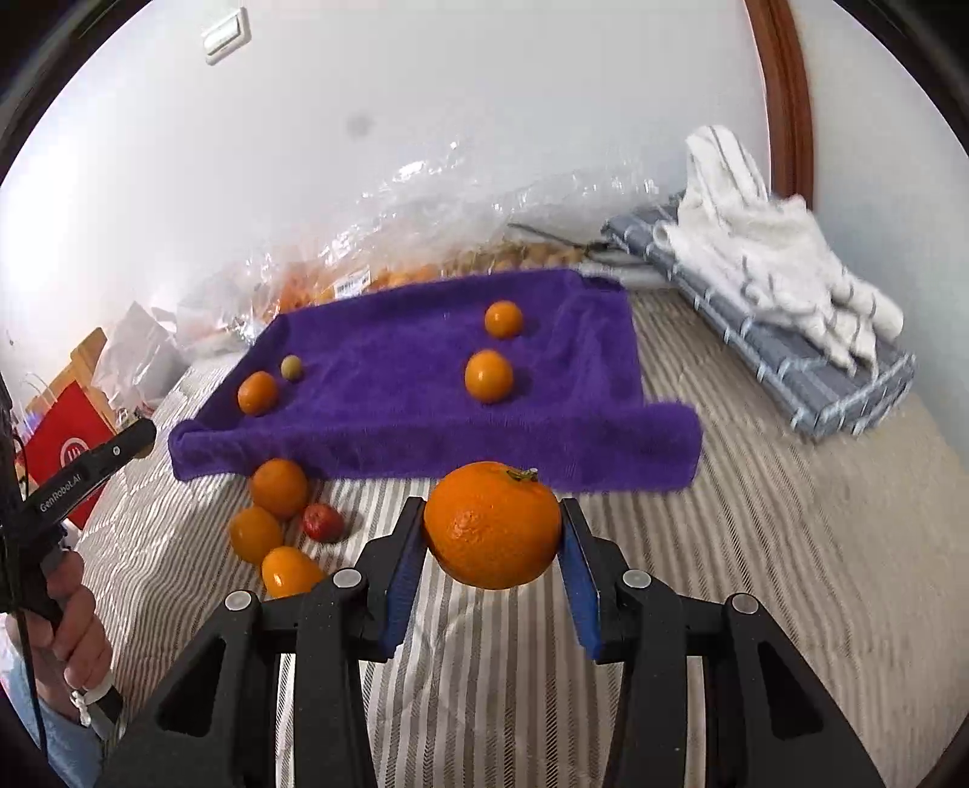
**Question:** With sorted(objs, key=lambda o: -o.x), would the white towel at x=758, y=247 appear before or after a detection at the image's centre column?
**Answer:** Before

**Question:** Turning the camera which way, left or right, would fail to move the white towel at x=758, y=247 toward the centre of the frame?
**Answer:** Left

